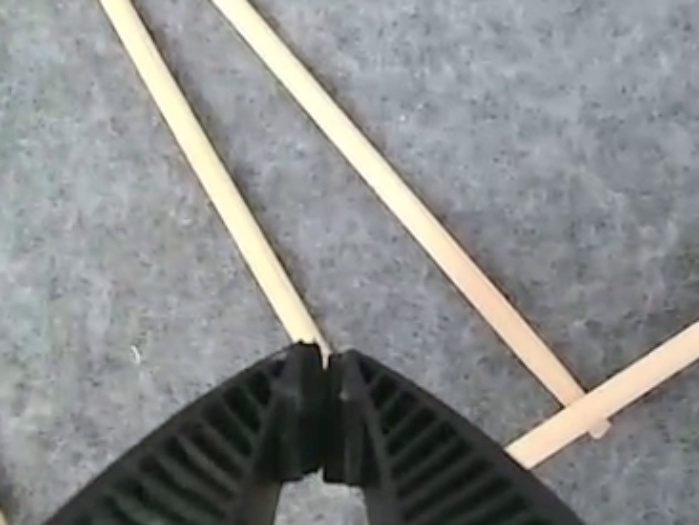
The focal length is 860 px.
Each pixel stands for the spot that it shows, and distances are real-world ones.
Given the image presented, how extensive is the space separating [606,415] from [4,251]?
128 mm

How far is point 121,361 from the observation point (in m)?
0.181

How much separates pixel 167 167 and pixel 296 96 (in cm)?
3.1

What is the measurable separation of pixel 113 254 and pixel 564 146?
0.314 feet

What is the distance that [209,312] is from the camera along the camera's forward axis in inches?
7.05

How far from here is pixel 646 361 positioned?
6.40 inches

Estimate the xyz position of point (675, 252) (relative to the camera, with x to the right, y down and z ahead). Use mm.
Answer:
(64, -2, 166)

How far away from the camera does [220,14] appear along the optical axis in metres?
0.184

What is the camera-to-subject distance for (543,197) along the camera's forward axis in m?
0.171

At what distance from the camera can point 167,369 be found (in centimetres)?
17.9

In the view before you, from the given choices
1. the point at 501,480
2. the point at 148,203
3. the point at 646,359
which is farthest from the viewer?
the point at 148,203

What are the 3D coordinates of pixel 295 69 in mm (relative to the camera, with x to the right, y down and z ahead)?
(-11, -40, 178)

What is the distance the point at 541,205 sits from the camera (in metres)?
0.171

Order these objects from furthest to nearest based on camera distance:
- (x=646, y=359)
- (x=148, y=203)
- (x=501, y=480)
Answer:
(x=148, y=203) → (x=646, y=359) → (x=501, y=480)

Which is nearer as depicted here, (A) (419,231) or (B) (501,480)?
(B) (501,480)

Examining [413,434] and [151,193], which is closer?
[413,434]

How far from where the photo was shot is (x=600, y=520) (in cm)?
16.4

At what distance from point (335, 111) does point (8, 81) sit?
72mm

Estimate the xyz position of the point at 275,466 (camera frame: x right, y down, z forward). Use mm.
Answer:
(-9, 26, 114)

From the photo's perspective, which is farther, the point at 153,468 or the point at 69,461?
the point at 69,461

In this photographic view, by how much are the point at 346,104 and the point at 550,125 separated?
4.2 centimetres

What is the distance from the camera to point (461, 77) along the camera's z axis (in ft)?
0.575
